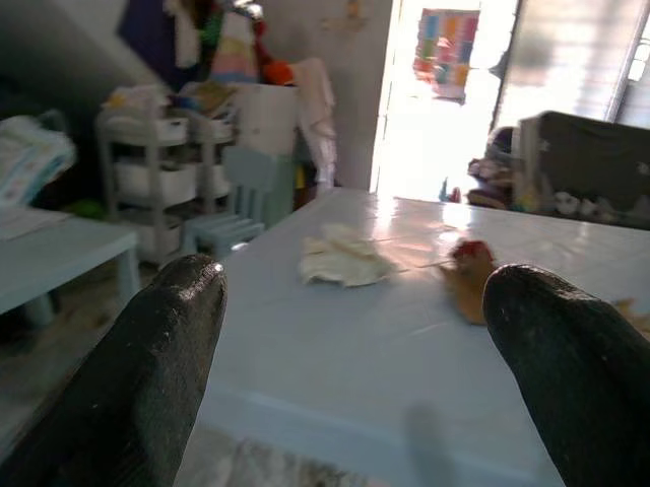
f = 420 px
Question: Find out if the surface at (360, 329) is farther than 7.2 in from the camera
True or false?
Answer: true

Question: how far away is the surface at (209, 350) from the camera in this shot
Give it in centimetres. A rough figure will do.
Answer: It's roughly 9 cm from the lens.

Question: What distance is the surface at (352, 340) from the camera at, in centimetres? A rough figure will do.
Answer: Around 39 cm.

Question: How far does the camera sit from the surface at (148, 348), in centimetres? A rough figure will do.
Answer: Roughly 6 cm from the viewpoint.

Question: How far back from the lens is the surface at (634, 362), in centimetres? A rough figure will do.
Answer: 6 cm, roughly.

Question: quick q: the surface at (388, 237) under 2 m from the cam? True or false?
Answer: true

